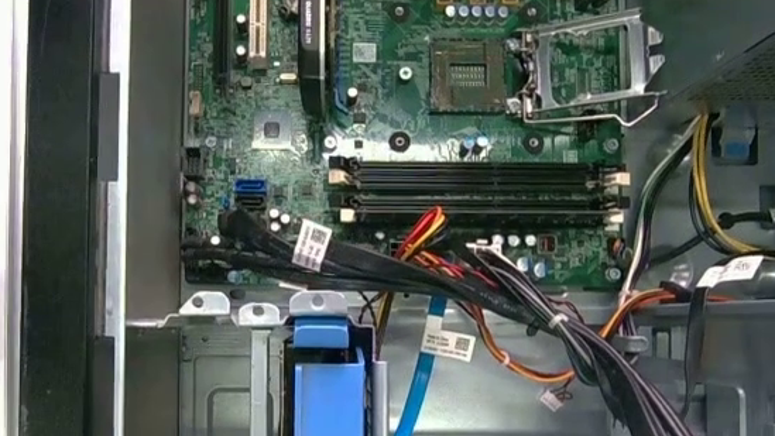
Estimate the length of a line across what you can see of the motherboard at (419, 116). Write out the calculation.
Actual size ≈ 24.1 cm
Edges: (186, 112), (618, 121)
Apparent size = √((618 − 186)² + (121 − 112)²) = 432 px
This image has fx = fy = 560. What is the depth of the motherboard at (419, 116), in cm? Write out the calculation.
Depth = focal length × actual size / apparent size = 560 × 24.1 / 432 = 31.2 cm
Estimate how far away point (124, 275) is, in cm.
16.2
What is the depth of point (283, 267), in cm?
25.2
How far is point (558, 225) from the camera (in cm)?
30.9
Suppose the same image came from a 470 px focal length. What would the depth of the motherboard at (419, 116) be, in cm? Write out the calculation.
Depth = focal length × actual size / apparent size = 470 × 24.1 / 432 = 26.2 cm
